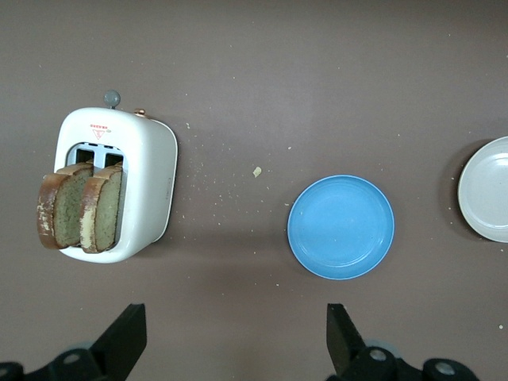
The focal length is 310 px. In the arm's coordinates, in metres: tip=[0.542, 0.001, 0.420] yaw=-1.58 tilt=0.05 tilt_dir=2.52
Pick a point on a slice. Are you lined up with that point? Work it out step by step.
Slice: at (60, 190)
Where the gripper would land: (257, 197)
Error right in the image ≈ -0.230 m
Error up in the image ≈ 0.043 m
Image right, in the arm's axes = (cos(yaw), sin(yaw)) = (cos(-1.58), sin(-1.58)) = (-0.009, -1.000)
Image up, in the arm's axes = (-sin(yaw), cos(yaw)) = (1.000, -0.009)
Move = error right × image right + error up × image up = -0.230 × (-0.009, -1.000) + 0.043 × (1.000, -0.009) = (0.045, 0.230) m
Goal = tip + move = (0.542, 0.001) + (0.045, 0.230) = (0.587, 0.231) m
Length of the move = √(0.045² + 0.230²) = 0.234 m
Lined up (within 0.02 m)? 0.234 ≥ 0.02, so no
